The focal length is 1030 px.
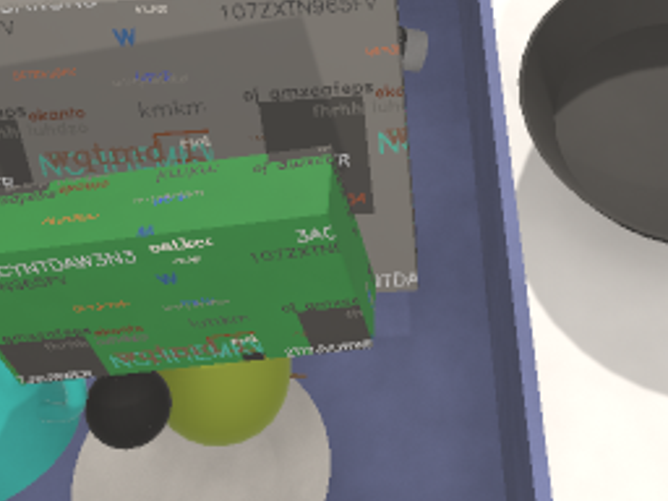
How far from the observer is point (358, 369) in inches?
25.08

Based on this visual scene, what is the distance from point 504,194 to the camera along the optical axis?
0.432 meters

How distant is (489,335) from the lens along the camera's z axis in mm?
637

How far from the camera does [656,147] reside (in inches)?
26.99

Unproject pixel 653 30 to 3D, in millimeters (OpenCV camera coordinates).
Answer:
(238, -163, 734)

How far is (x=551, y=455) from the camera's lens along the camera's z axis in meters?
0.600

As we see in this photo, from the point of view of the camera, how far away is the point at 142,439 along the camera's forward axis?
53.5 cm

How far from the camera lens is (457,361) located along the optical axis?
63.1 cm

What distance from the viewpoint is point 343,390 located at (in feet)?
2.074

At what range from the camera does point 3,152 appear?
0.588 m

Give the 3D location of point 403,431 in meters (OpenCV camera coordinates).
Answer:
(0.042, 0.105, 0.615)
